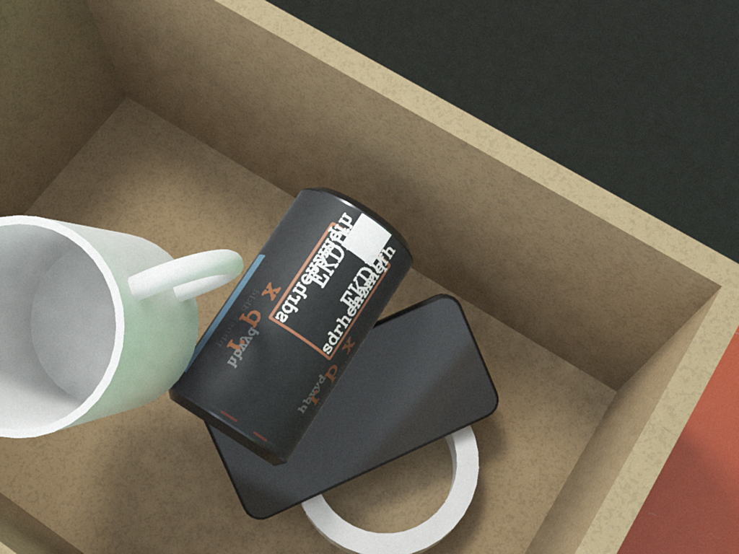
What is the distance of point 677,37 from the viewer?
890mm

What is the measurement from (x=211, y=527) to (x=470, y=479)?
0.142 metres

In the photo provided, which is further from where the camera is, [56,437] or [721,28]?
[721,28]

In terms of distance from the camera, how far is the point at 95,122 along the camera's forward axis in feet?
1.922

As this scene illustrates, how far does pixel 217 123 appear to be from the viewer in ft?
1.804

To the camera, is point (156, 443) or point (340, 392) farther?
point (156, 443)

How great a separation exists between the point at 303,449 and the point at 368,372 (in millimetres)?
51

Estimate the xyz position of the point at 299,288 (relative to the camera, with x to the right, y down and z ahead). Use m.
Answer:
(-0.031, 0.005, 0.422)

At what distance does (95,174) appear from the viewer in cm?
58.1

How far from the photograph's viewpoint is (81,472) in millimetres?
514

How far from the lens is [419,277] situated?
1.830 ft

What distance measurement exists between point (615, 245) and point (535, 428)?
6.27 inches

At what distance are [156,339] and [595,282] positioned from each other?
20.3 centimetres

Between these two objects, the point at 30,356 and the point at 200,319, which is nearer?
the point at 30,356

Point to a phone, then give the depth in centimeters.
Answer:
[375,408], 48.1 centimeters

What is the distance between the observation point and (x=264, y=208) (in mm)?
574

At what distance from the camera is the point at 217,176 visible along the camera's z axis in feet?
1.908

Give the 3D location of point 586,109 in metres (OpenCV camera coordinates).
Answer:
(0.246, -0.190, 1.061)
